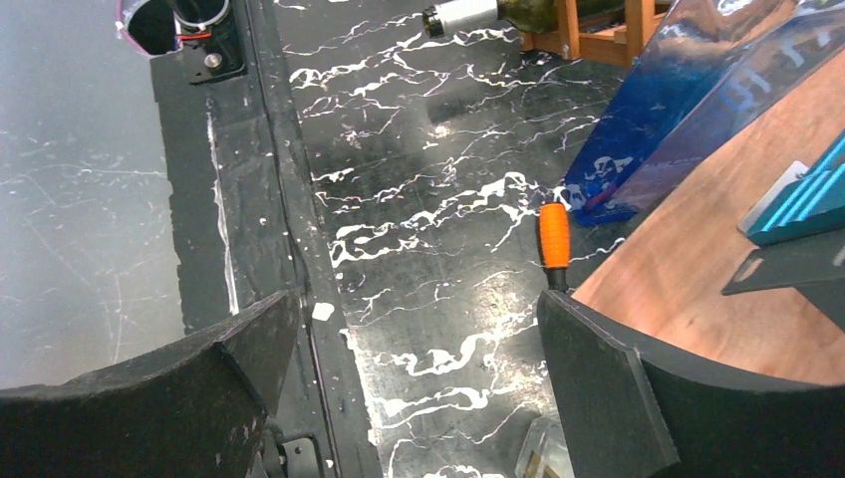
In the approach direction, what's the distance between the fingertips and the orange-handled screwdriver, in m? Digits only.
0.207
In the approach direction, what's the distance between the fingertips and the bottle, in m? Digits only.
0.341
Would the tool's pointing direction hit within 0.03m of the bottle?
no
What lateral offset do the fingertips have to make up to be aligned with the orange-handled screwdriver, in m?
right by 0.130
